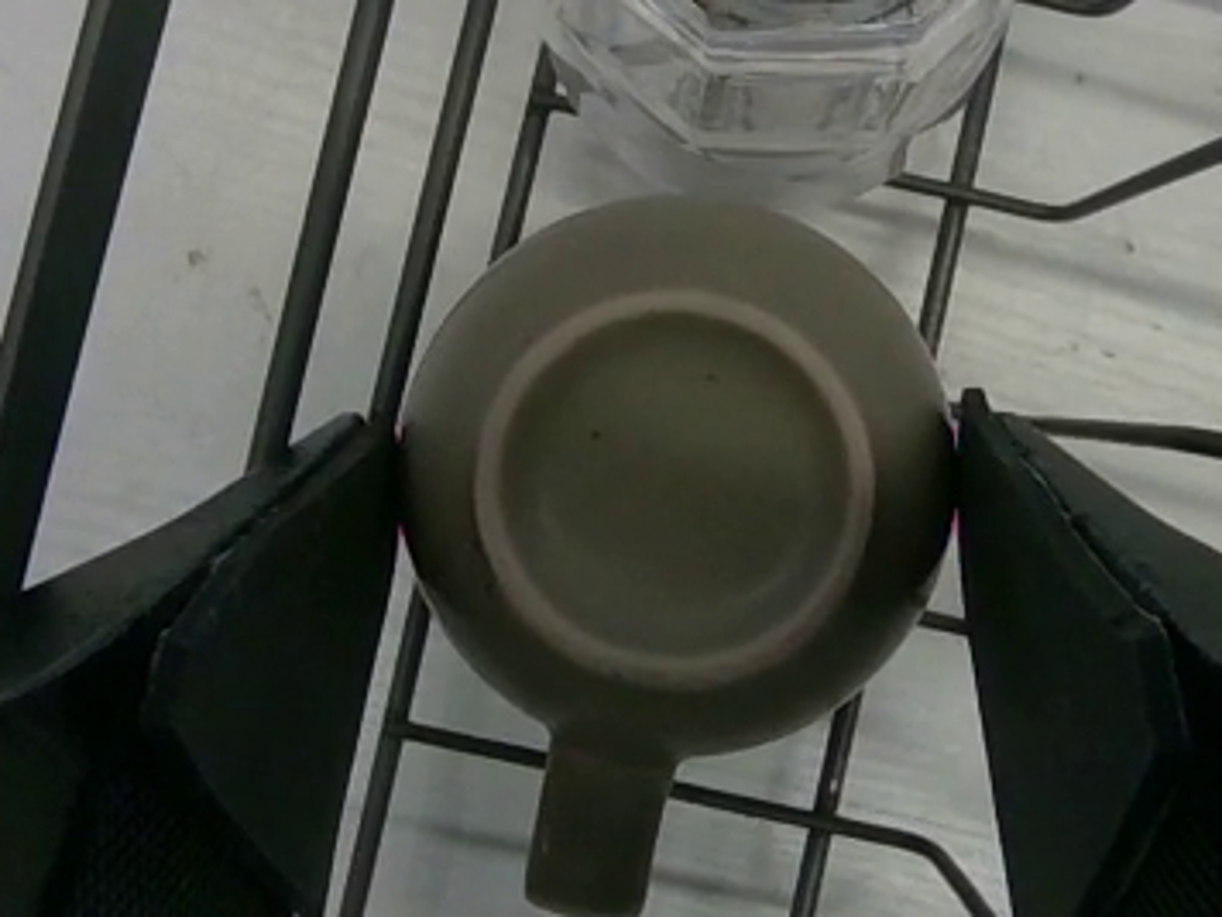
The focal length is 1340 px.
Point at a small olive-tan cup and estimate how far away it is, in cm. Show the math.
Position in the image: (684, 444)
Endpoints: (588, 215), (768, 738)
Span in pixels = sqrt((768 - 588)**2 + (738 - 215)**2) = 553 px
Real span ~ 5.7 cm
Distance = focal length * real span / span in pixels = 1340 * 5.7 / 553 = 13.8 cm
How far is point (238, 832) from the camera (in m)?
0.102
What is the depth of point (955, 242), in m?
0.211
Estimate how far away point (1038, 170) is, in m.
0.215
